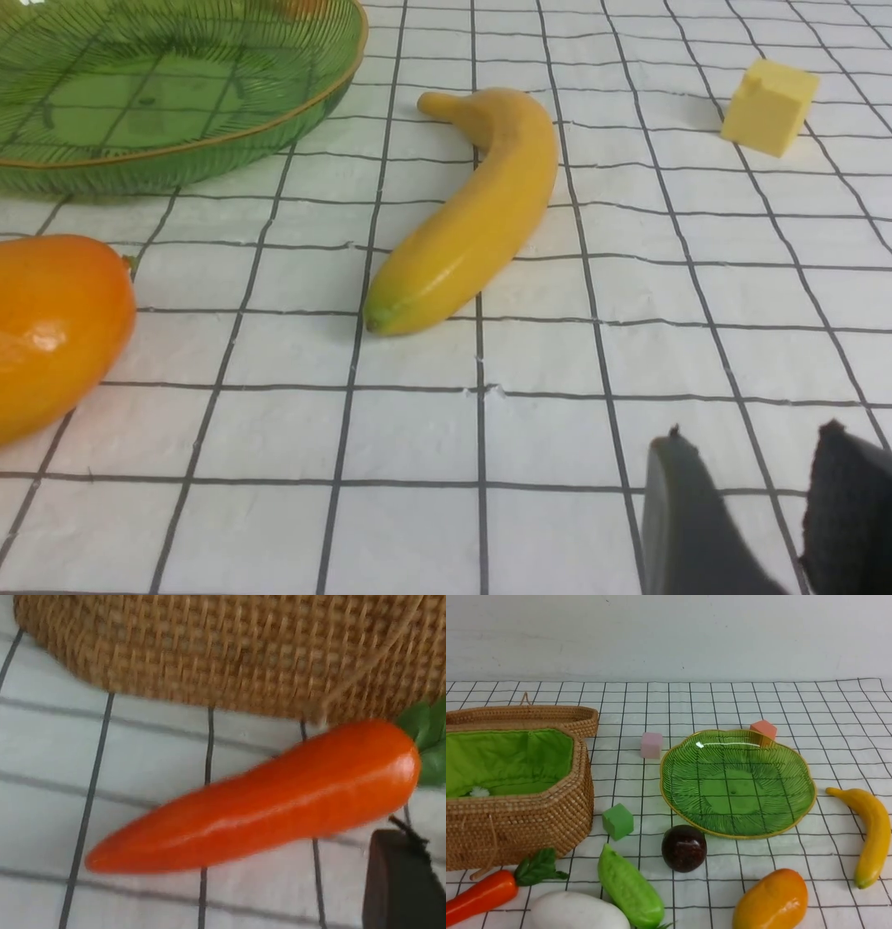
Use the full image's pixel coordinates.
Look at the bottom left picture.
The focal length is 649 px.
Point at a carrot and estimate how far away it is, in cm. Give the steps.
Location: (272, 797)
Edge pixels: (101, 873), (418, 750)
Apparent span = √((418 - 101)² + (873 - 750)²) = 340 px
Physical span ≈ 13.8 cm
Distance = focal length × physical span / apparent span = 649 × 13.8 / 340 = 26.3 cm
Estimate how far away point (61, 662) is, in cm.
30.3
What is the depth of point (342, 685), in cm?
30.7
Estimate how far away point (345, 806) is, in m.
0.262
